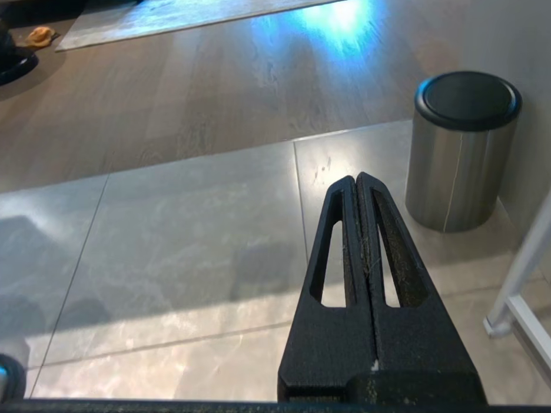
Prompt: Estimate the physical length of the steel bin located at 459,151 from the picture. (in millimeters)
Response: 361 millimeters

Prompt: I'd like the distance from the camera to the steel bin located at 459,151. (in millimeters)
Response: 733 millimeters

Prompt: Wider than 110 millimeters? I mean the steel bin located at 459,151. Write 1 for yes and 0 for no.
Response: 1

